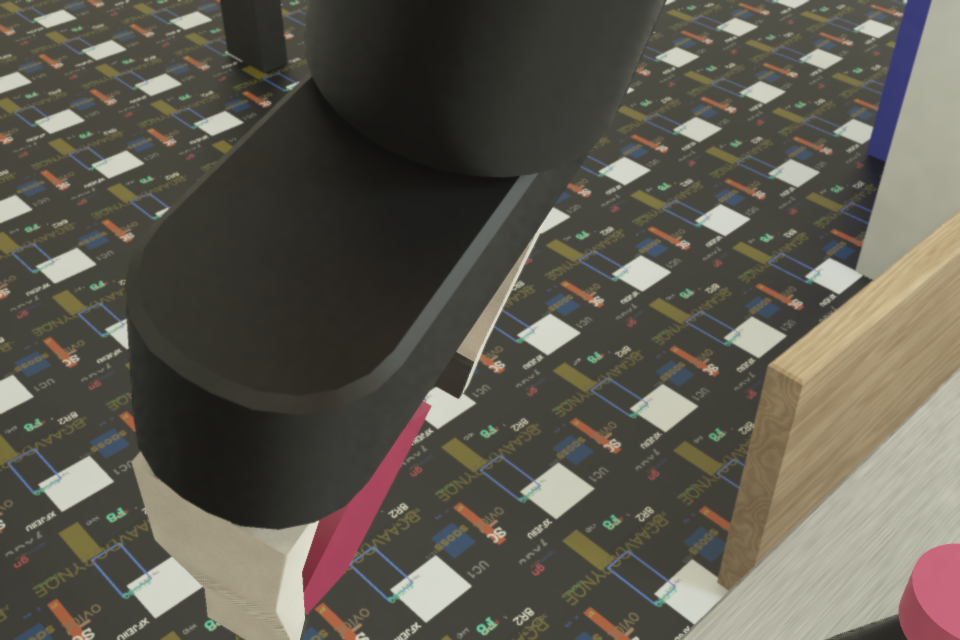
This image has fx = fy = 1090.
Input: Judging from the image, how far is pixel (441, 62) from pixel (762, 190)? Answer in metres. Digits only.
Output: 2.4
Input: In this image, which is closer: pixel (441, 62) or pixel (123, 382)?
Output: pixel (441, 62)
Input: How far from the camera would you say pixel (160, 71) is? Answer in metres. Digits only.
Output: 2.8
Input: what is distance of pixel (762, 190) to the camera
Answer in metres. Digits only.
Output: 2.4
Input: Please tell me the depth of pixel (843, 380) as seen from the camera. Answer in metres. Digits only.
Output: 1.4
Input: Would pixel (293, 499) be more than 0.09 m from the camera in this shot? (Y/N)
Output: Y
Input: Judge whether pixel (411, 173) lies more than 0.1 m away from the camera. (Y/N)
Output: Y
